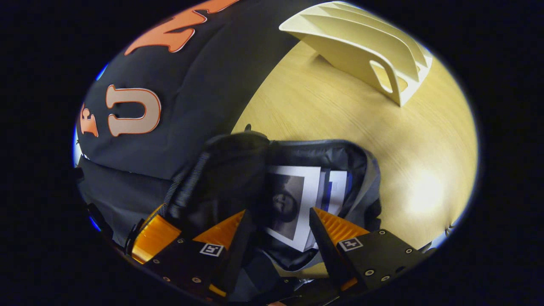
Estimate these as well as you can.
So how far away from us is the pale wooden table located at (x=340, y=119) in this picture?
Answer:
around 24.4 centimetres
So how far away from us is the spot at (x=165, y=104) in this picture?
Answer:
around 37.4 centimetres
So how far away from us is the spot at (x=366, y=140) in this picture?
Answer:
around 19.8 centimetres
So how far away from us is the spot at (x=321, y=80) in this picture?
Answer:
around 28.6 centimetres
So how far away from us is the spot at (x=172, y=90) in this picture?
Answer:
around 34.5 centimetres
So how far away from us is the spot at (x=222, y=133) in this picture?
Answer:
around 67.8 centimetres
